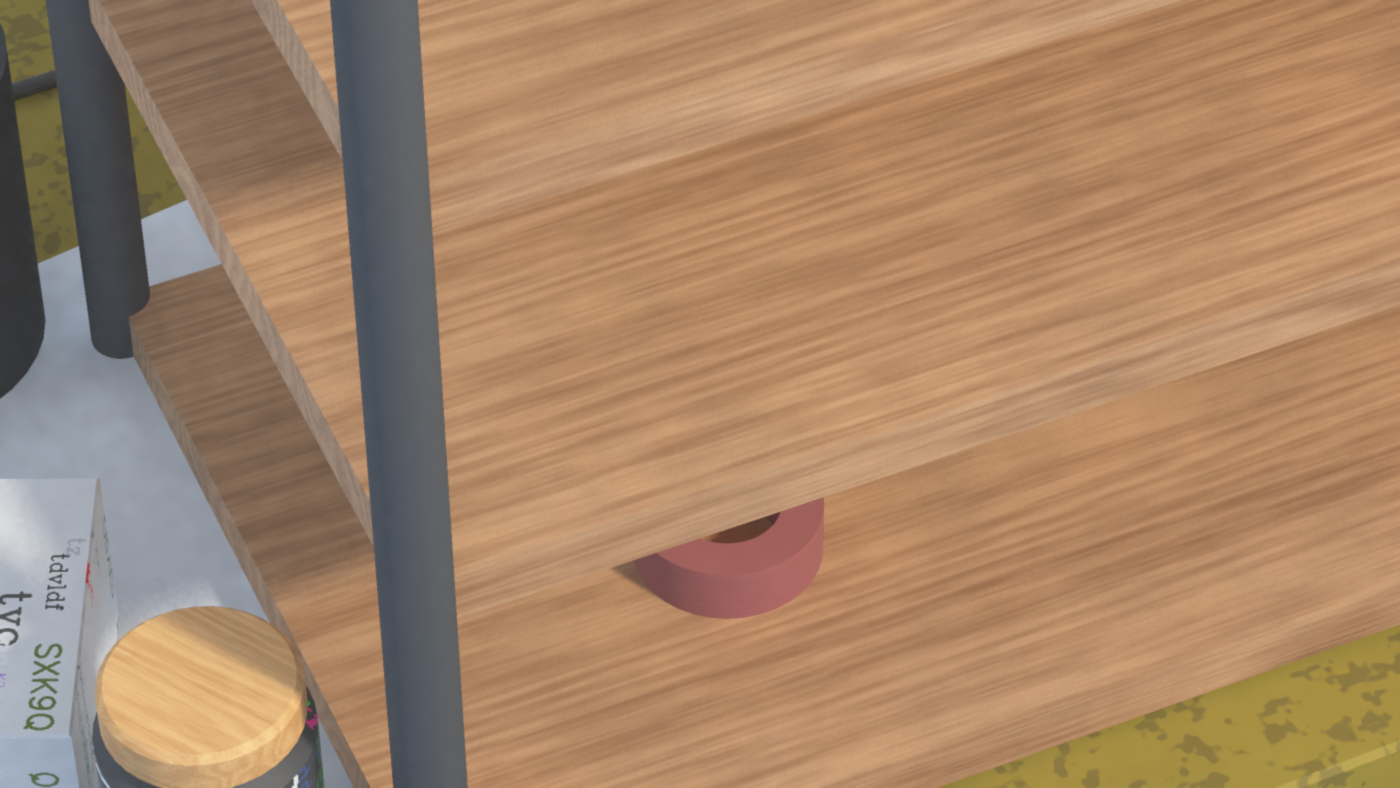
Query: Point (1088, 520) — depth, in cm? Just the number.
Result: 149
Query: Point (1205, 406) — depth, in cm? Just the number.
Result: 152
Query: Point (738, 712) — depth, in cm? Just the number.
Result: 144
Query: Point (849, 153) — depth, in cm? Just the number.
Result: 140
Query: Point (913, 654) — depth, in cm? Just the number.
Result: 145
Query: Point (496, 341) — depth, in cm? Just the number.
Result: 135
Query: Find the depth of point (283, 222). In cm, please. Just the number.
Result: 138
